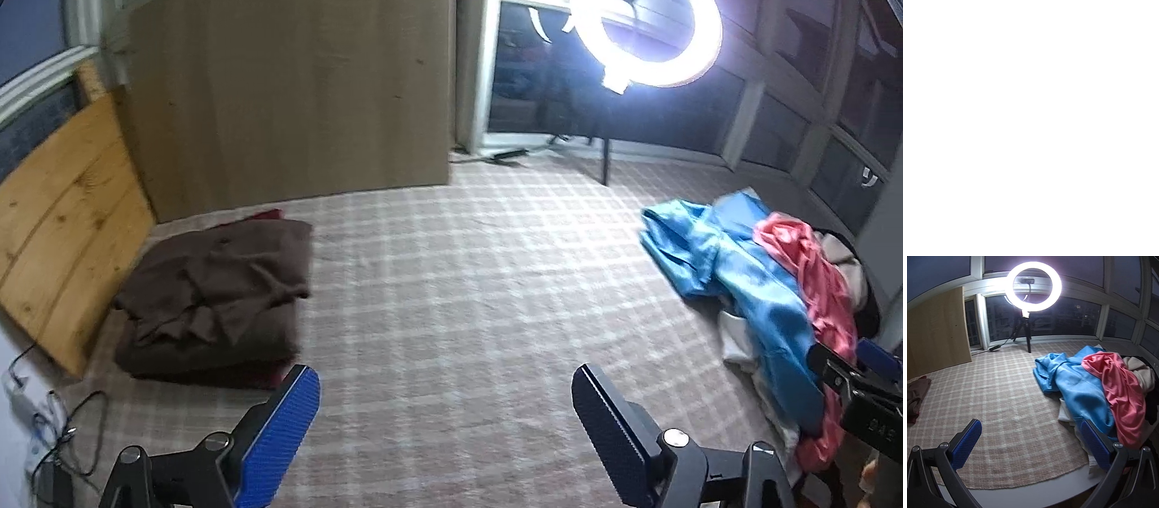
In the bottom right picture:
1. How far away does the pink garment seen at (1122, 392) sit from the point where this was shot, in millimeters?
It's roughly 254 mm from the lens.
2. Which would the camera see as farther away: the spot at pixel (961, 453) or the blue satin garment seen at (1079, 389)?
The blue satin garment seen at (1079, 389) is farther.
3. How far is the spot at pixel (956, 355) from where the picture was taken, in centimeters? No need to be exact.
Roughly 50 cm from the viewpoint.
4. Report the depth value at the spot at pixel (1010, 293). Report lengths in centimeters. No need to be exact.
44 cm or so.
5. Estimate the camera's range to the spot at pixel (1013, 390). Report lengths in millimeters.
Its depth is about 405 mm.
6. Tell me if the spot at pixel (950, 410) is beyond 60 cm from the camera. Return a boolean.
False
